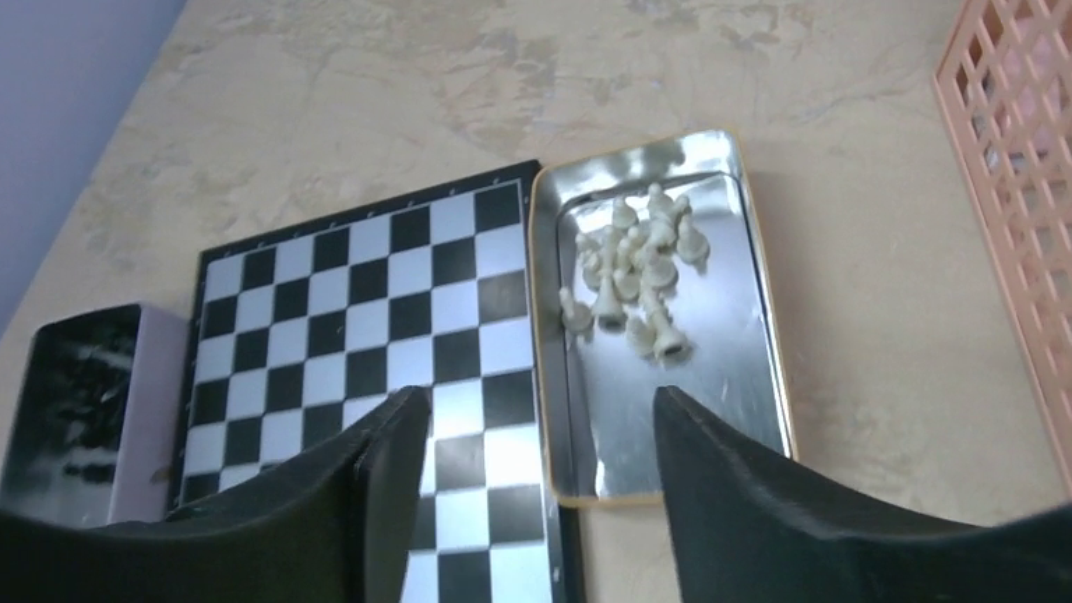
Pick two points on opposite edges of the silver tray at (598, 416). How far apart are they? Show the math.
Physical size ≈ 13.0 cm
Opposite edges: (536, 339), (770, 301)
Size in the image = √((770 − 536)² + (339 − 301)²) = 237 px
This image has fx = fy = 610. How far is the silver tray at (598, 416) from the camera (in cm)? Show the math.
Depth = focal length × physical size / size in the image = 610 × 13.0 / 237 = 33.5 cm
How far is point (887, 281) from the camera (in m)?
0.32
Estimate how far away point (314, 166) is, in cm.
48.0
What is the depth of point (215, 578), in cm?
5.3
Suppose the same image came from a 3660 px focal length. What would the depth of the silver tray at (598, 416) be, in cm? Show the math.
Depth = focal length × physical size / size in the image = 3660 × 13.0 / 237 = 200.8 cm
